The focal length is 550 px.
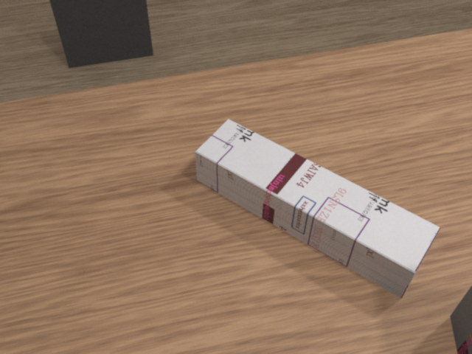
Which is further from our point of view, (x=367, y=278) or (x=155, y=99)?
(x=155, y=99)

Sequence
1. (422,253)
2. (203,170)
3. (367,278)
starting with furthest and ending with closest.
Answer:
1. (203,170)
2. (367,278)
3. (422,253)

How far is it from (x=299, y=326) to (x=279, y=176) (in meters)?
0.12

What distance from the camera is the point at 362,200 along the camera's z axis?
42.7cm

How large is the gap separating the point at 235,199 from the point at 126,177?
100 millimetres

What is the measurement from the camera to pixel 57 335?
39.7cm

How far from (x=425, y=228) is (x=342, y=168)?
0.355 ft

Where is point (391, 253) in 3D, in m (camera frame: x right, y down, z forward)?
(0.111, 0.055, 0.397)

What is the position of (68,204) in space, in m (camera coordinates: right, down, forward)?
(-0.142, 0.023, 0.470)

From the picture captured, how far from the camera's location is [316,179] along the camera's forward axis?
0.44 meters

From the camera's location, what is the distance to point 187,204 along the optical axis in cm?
47.1

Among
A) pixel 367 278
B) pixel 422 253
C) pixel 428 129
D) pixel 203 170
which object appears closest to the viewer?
pixel 422 253

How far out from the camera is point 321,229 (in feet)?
1.38

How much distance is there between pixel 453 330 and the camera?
1.308ft

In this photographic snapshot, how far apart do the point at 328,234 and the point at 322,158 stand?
0.11 meters

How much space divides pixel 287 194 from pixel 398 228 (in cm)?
8.6

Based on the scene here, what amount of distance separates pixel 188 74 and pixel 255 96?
76mm

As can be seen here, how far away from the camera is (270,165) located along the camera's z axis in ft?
1.47

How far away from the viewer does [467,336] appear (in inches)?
14.69

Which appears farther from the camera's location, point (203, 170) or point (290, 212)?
point (203, 170)

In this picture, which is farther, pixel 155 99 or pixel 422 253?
pixel 155 99

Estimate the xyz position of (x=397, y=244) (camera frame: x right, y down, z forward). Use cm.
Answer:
(11.7, 4.9, 40.2)

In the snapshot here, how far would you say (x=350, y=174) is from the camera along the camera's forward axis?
0.49m
